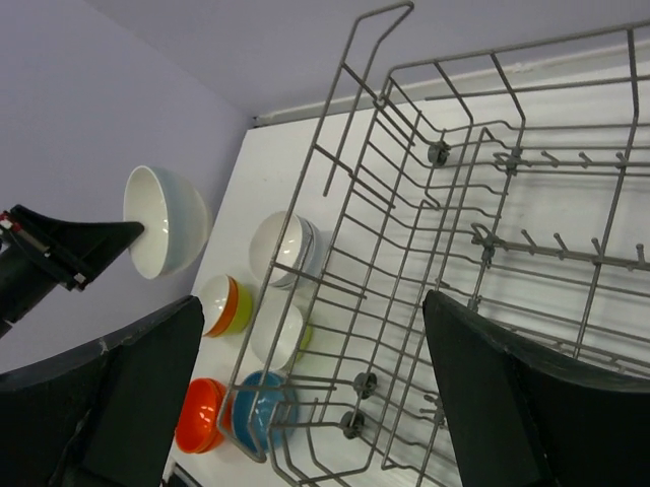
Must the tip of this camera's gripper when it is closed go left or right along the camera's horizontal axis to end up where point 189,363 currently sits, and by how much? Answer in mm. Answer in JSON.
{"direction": "left", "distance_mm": 39}

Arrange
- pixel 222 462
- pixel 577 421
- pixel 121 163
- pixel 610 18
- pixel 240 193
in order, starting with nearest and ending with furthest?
pixel 577 421 < pixel 610 18 < pixel 222 462 < pixel 121 163 < pixel 240 193

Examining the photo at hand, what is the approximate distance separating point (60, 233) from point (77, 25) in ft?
1.648

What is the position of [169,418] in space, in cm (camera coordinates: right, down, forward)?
(-4.5, 4.9, 11.3)

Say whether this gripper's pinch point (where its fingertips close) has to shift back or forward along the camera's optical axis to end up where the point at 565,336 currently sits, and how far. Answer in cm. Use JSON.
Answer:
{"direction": "forward", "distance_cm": 24.2}

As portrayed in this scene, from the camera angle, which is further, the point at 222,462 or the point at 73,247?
the point at 222,462

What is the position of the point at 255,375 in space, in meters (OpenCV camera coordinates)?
(-0.111, 0.200, 0.621)

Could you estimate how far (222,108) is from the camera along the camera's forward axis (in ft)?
2.986

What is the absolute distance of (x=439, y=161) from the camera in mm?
539

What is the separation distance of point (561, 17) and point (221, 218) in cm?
69.6

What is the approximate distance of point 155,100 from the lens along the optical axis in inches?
31.66

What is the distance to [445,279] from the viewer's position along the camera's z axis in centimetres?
49.1

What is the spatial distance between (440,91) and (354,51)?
0.484 ft

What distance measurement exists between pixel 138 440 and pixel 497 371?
84 mm

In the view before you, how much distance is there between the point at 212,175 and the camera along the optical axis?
0.915 m

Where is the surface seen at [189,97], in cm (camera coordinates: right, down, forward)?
(-29.4, -31.8, 85.2)

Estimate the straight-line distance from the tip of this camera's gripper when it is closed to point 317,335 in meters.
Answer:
0.478

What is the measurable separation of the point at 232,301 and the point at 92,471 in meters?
0.607

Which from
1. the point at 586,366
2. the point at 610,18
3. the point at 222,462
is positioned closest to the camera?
the point at 586,366

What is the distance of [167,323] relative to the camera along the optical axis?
0.368 feet

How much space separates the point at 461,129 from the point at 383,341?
0.293 metres

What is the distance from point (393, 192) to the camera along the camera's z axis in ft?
1.651

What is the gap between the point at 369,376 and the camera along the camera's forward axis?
20.14 inches

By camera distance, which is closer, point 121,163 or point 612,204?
point 612,204

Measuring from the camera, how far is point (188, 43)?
28.90 inches

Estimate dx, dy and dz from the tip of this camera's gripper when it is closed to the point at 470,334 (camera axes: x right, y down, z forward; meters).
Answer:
(0.041, 0.002, -0.050)

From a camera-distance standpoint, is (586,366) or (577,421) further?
(586,366)
